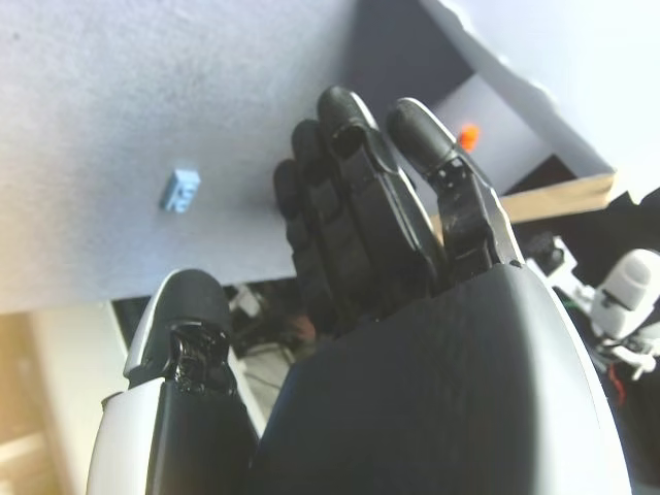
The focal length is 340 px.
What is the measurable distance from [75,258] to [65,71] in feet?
0.503

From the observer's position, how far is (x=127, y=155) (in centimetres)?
20.8

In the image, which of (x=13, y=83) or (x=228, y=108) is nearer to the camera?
(x=13, y=83)

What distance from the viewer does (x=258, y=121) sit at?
23.9cm

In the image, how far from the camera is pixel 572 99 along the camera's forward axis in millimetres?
132

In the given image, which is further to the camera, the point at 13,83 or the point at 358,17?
the point at 358,17

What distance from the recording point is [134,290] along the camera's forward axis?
32.8cm

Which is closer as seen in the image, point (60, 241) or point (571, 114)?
point (571, 114)

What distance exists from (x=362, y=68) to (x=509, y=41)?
0.129m

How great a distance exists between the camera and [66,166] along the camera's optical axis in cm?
19.3

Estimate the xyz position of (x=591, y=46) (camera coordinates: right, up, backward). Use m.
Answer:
(0.091, 0.083, -0.128)

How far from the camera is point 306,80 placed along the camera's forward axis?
0.232m

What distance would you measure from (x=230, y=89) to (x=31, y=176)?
4.82 inches

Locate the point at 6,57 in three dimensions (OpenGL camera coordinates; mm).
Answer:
(-148, 88, -138)

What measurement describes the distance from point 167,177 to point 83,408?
1.473 ft

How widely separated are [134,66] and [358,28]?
5.29 inches

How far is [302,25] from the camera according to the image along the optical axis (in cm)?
19.8

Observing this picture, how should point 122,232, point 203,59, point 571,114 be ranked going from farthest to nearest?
point 122,232 → point 203,59 → point 571,114

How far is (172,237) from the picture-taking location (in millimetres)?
295

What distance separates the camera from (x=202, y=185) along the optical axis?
262mm

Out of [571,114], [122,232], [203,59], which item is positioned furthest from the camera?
[122,232]

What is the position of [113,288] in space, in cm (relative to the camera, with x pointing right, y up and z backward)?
(-21.9, -2.3, -31.0)
